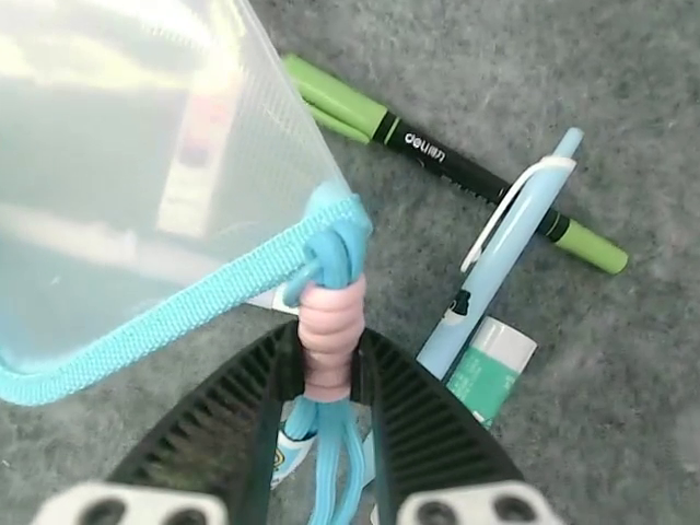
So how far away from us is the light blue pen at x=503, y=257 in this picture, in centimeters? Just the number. 16.9
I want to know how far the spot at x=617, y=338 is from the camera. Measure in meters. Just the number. 0.184
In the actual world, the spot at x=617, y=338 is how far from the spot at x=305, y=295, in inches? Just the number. 5.0
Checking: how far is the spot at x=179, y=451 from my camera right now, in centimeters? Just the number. 8.5
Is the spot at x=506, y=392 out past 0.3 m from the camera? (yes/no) no
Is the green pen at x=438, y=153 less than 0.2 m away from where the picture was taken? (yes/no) yes
